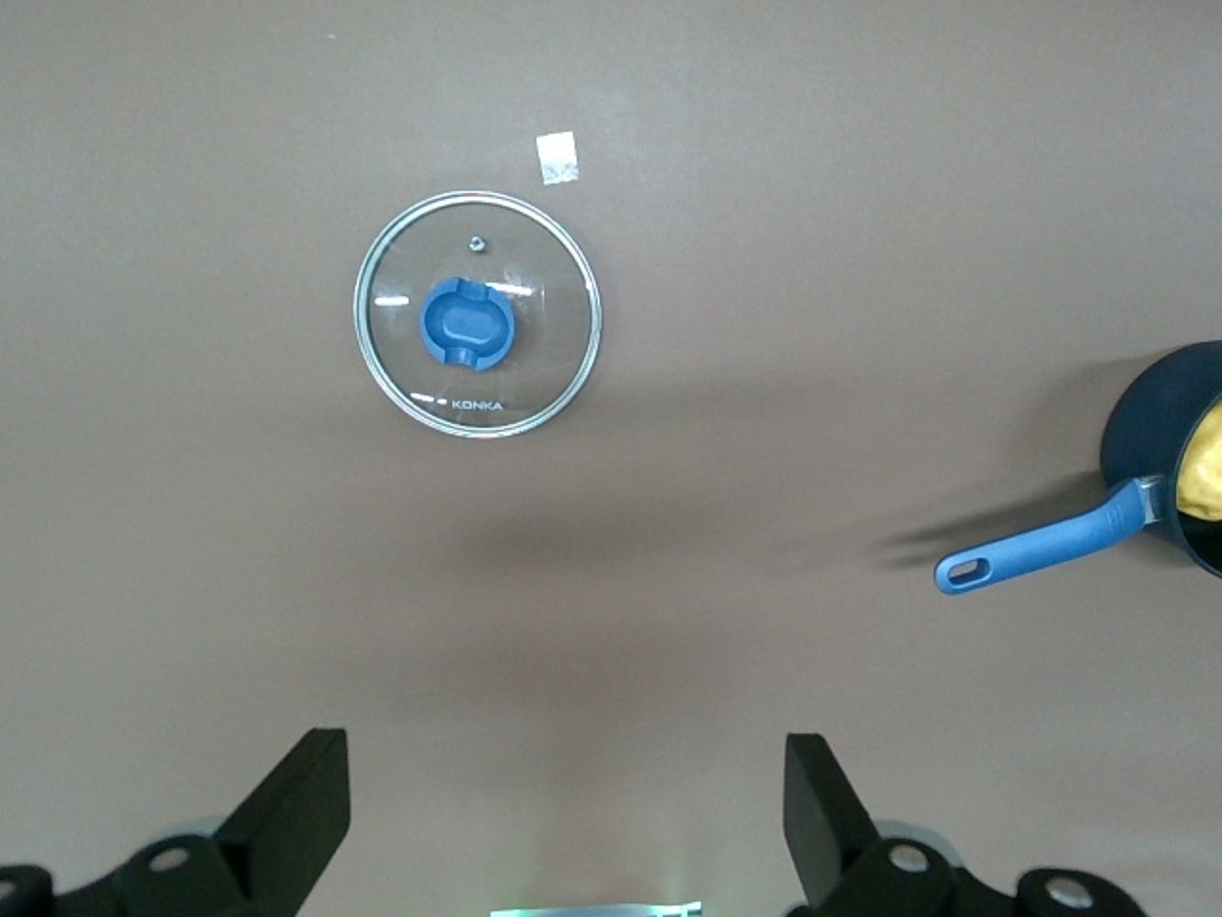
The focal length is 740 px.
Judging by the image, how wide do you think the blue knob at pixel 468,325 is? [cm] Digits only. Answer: 6.2
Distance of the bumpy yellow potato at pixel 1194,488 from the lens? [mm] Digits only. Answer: 514
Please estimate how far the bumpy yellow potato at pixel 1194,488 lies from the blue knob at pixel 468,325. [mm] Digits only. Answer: 514
